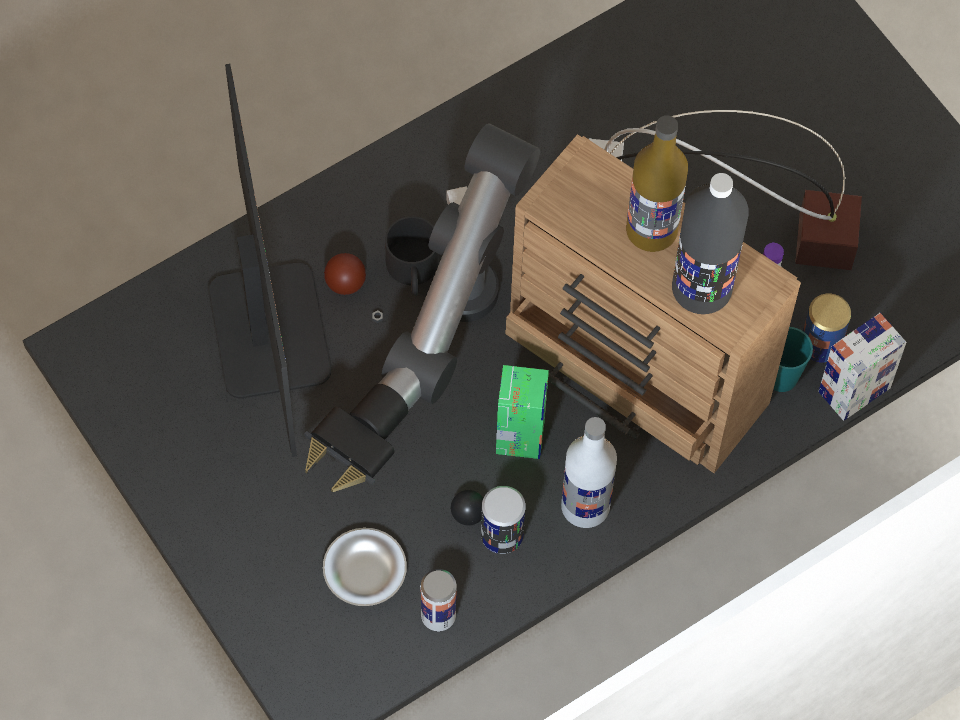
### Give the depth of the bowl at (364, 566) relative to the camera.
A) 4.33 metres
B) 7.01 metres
A)

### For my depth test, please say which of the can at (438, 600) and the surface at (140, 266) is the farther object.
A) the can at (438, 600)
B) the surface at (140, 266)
B)

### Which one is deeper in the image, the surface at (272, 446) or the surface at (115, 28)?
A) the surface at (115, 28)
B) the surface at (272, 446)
A)

